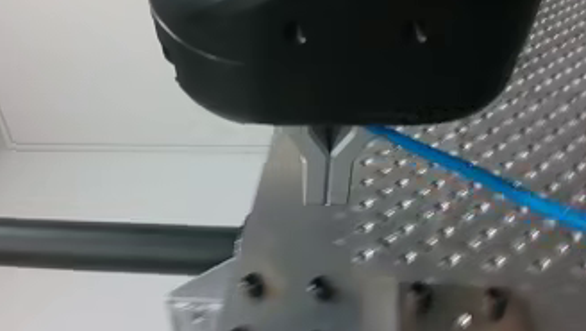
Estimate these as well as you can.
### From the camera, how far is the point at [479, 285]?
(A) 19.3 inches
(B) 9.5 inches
(B) 9.5 inches

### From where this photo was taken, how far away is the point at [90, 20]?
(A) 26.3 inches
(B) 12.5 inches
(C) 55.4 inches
(C) 55.4 inches

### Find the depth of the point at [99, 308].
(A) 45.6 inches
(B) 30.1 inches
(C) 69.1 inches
(A) 45.6 inches

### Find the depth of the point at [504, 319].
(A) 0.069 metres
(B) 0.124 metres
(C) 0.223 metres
(C) 0.223 metres

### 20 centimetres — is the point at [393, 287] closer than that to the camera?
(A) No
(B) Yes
(A) No

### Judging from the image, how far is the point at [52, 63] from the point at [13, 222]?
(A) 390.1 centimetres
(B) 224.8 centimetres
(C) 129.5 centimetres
(C) 129.5 centimetres

